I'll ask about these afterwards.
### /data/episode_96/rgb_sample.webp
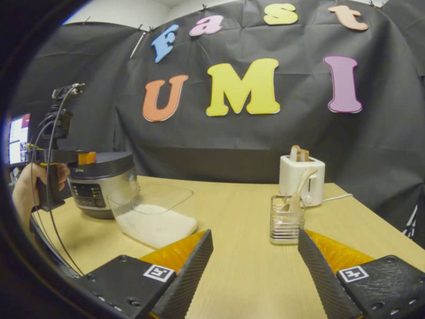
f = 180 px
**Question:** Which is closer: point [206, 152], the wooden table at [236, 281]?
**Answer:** wooden table at [236, 281]

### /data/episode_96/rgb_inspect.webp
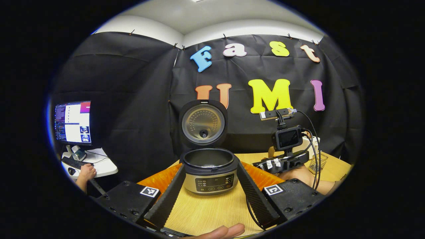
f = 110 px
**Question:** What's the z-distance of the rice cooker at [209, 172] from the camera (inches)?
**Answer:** 10.1

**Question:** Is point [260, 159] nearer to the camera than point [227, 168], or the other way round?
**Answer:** point [227, 168]

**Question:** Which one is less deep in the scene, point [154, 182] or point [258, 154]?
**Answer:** point [154, 182]

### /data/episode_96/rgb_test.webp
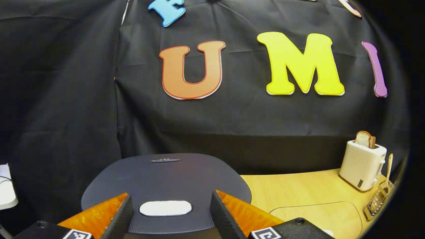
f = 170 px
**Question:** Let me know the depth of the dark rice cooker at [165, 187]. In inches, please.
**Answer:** 6.4

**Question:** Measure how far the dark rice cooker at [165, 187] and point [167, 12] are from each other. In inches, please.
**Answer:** 36.5

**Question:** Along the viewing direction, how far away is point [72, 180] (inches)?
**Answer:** 20.1

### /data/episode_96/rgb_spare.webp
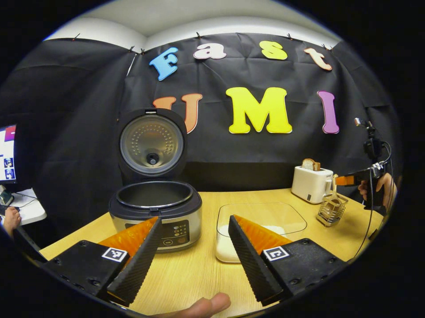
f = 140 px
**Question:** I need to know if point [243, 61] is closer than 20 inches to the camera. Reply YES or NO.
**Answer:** NO

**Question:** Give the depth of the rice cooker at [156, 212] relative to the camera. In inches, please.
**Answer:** 8.4

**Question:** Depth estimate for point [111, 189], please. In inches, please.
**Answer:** 28.4

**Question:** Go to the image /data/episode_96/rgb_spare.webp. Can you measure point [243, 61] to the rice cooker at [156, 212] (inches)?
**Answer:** 35.9

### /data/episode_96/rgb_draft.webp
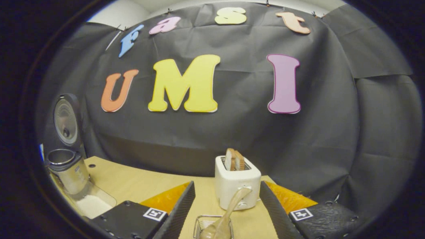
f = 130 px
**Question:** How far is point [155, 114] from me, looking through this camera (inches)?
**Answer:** 24.0

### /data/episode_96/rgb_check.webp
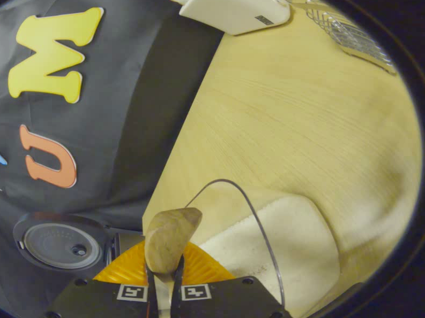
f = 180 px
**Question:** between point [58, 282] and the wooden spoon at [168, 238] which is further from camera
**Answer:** point [58, 282]

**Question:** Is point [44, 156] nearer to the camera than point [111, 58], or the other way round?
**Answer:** point [111, 58]

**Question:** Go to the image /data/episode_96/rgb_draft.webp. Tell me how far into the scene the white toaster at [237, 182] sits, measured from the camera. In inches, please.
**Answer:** 11.9

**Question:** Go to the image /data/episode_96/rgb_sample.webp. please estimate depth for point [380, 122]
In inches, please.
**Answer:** 18.4

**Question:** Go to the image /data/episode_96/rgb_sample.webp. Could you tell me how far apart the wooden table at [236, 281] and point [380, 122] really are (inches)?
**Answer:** 32.3

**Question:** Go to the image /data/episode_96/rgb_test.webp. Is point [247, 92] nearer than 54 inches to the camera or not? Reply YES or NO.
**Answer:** YES

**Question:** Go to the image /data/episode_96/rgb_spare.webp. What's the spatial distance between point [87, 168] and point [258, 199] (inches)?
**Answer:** 38.0

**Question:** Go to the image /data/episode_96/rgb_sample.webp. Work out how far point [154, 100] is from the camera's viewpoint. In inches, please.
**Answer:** 38.9

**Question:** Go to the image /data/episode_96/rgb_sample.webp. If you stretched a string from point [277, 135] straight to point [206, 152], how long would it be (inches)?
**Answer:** 13.8

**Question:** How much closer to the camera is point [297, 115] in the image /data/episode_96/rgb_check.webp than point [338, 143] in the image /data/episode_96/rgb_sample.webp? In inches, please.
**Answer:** 14.1

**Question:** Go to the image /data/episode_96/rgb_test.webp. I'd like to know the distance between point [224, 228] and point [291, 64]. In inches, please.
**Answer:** 23.6

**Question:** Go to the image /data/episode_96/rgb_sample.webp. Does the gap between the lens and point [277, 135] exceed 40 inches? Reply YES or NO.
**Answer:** NO

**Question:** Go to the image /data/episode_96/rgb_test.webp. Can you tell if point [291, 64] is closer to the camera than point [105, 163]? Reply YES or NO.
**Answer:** YES

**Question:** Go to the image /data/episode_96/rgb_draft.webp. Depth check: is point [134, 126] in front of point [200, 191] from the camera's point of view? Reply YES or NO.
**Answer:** NO

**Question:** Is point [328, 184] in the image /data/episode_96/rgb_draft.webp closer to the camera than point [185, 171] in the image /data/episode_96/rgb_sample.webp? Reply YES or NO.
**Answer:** YES

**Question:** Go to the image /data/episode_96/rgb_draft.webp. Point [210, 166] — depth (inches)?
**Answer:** 22.6

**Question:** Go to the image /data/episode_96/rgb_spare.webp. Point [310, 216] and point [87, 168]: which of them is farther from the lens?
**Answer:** point [87, 168]

